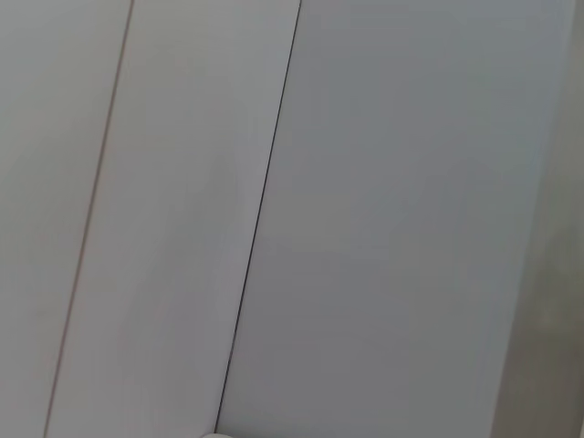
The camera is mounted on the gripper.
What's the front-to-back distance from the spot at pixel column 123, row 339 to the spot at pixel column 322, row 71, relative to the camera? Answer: Around 240 mm
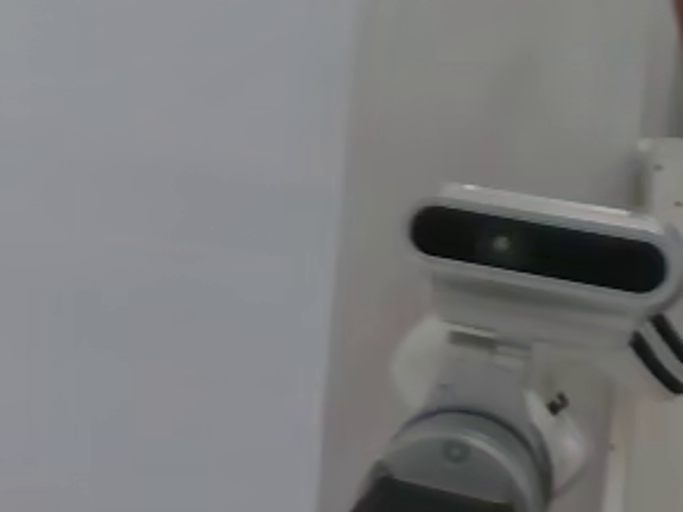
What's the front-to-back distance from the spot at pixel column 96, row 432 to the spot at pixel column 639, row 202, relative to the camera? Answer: Around 697 mm
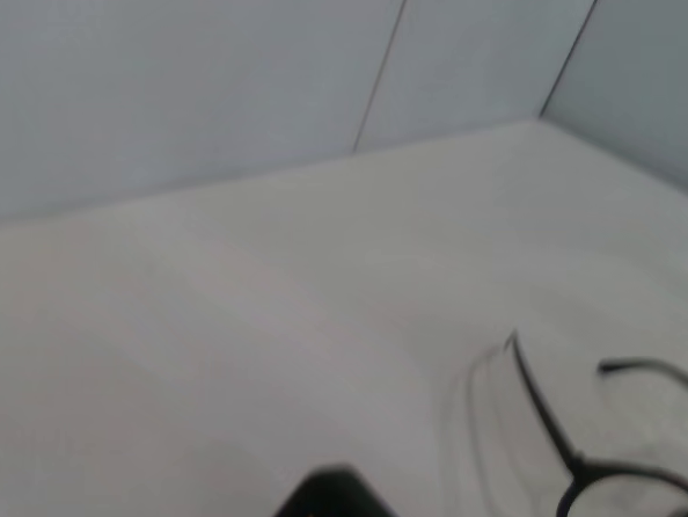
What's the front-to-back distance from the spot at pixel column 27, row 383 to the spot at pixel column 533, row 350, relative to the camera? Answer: Around 142 mm
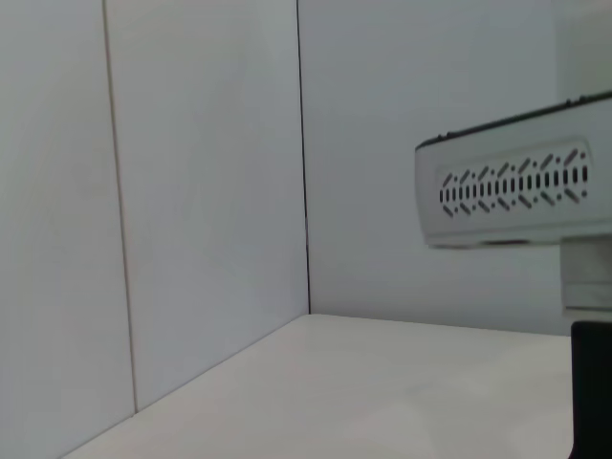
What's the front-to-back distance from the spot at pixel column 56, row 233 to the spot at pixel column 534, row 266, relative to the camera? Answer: Around 283 mm
